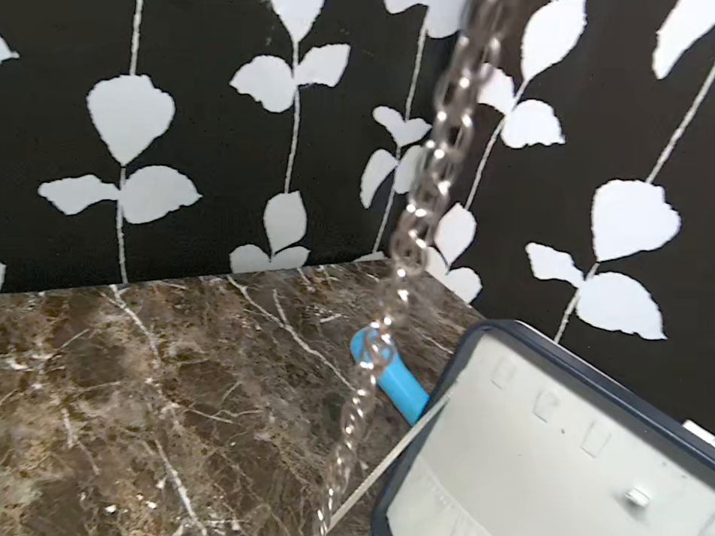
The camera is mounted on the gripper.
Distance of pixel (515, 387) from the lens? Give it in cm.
30.1
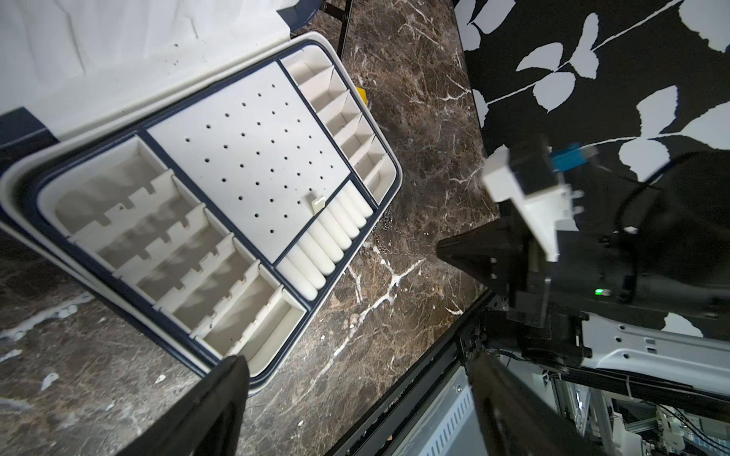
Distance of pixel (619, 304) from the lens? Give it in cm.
19.3
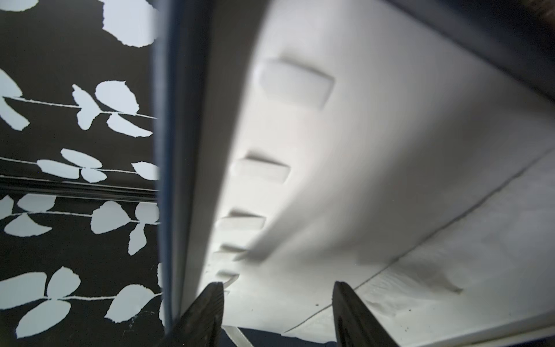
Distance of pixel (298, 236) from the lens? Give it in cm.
9.1
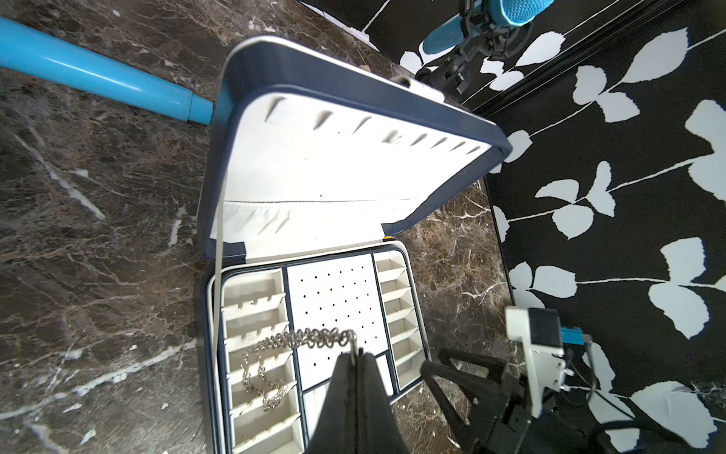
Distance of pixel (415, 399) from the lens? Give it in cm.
37.1
